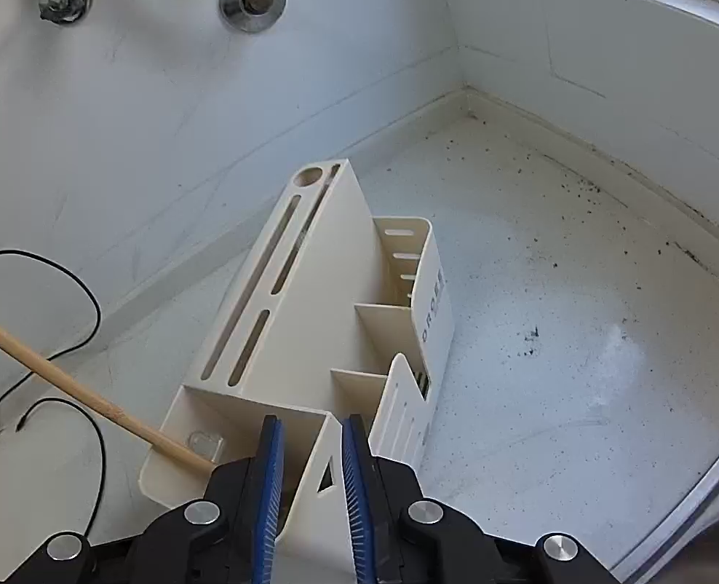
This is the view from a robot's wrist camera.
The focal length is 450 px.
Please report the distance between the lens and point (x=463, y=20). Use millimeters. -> 452 millimeters
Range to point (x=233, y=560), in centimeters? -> 6.5 centimeters
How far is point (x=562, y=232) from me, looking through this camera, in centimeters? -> 39.8 centimeters
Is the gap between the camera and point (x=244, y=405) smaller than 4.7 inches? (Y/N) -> N
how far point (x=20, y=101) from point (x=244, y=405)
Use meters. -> 0.362 meters
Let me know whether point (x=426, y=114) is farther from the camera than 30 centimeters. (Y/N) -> Y
